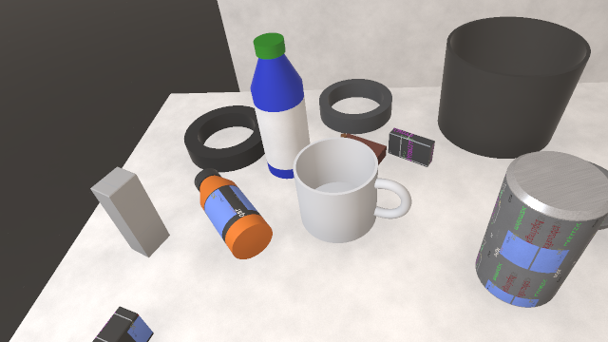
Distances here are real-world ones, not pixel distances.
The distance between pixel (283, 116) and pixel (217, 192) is 105 millimeters.
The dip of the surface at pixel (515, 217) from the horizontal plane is 90°.
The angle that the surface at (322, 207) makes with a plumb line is 0°.
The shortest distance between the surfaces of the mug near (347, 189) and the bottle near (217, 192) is 35 millimeters.
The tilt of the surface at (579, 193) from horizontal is 0°.
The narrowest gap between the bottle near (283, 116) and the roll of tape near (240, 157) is 12 millimeters.
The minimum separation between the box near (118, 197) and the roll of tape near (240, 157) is 98 millimeters.
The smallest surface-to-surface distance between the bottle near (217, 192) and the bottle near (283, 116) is 52 millimeters.
